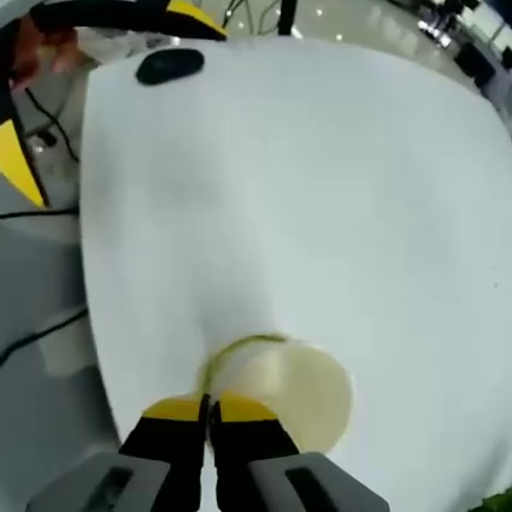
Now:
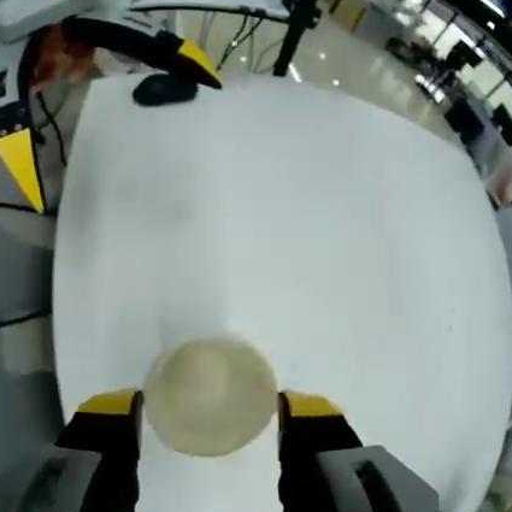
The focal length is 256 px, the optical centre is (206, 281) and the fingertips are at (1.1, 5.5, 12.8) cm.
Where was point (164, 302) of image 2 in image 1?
[203, 294]
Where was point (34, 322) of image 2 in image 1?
[72, 326]
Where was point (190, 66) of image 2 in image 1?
[184, 23]
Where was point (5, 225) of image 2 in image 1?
[25, 231]
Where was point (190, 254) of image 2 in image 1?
[224, 238]
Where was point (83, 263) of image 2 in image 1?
[112, 261]
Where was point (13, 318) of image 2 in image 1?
[51, 326]
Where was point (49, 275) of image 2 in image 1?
[81, 277]
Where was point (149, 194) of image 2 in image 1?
[172, 177]
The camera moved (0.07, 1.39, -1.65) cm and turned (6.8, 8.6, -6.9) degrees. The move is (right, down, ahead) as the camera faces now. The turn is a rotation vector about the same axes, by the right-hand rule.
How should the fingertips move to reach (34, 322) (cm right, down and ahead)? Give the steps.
In image 1: (72, 326)
Lens distortion: too large to triangulate
Depth by eye: about 24.4 cm
Right of the camera: about -19.8 cm
Down from the camera: about 4.7 cm
From the fingertips = (right, down, depth) - fingertips = (-19.8, 4.7, 24.4) - (1.1, 5.5, 12.8) = (-20.9, -0.8, 11.6) cm
Between the fingers? no
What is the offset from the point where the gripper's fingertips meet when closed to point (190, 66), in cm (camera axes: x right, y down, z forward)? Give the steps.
In image 1: (184, 23)
Lens distortion: too large to triangulate
Depth by eye: about 14.4 cm
Right of the camera: about -1.2 cm
Down from the camera: about -16.4 cm
From the fingertips = (right, down, depth) - fingertips = (-1.2, -16.4, 14.4) - (1.1, 5.5, 12.8) = (-2.3, -21.9, 1.6) cm
Between the fingers? no
